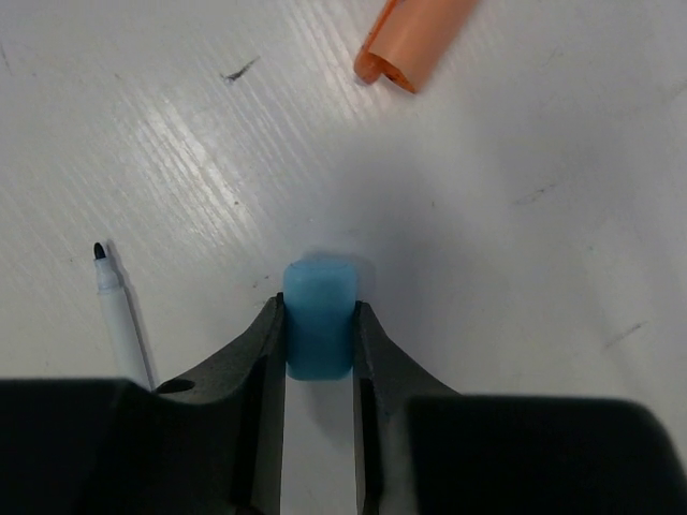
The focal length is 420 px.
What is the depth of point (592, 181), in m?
0.141
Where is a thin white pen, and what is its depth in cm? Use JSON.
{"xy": [130, 356], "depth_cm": 16.1}
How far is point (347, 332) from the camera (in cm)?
13.6
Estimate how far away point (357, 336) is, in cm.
12.2
